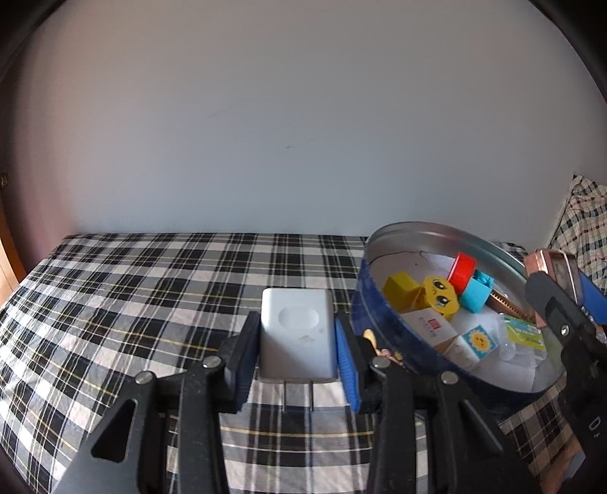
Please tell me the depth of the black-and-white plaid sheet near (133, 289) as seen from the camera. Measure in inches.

9.3 inches

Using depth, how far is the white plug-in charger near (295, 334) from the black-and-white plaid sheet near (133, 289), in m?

0.242 meters

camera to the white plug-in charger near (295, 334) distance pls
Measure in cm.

10.4 centimeters

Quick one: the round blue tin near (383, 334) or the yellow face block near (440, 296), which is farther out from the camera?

the yellow face block

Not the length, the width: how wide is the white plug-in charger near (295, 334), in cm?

3.4 centimeters

